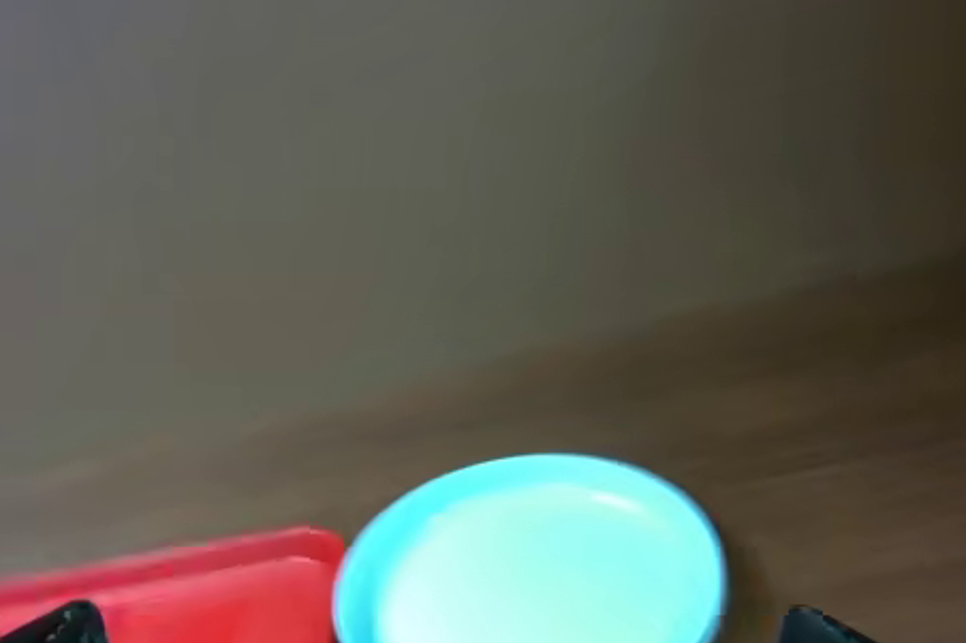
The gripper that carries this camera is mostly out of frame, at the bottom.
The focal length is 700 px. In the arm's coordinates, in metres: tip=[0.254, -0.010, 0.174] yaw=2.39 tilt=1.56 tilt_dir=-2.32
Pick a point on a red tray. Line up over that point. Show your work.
Red tray: at (216, 609)
Going straight down, the gripper lands: below the image
Error right in the image ≈ -0.180 m
Error up in the image ≈ 0.237 m
Image right, in the arm's axes = (cos(yaw), sin(yaw)) = (cos(2.39), sin(2.39)) = (-0.731, 0.683)
Image up, in the arm's axes = (-sin(yaw), cos(yaw)) = (-0.683, -0.731)
Move = error right · image right + error up · image up = -0.180 · (-0.731, 0.683) + 0.237 · (-0.683, -0.731) = (-0.030, -0.296) m
Target = tip + move = (0.254, -0.010) + (-0.030, -0.296) = (0.224, -0.306) m
Distance to move = √((-0.030)² + (-0.296)²) = 0.298 m
Already lined up (within 0.02 m)? 0.298 ≥ 0.02, so no
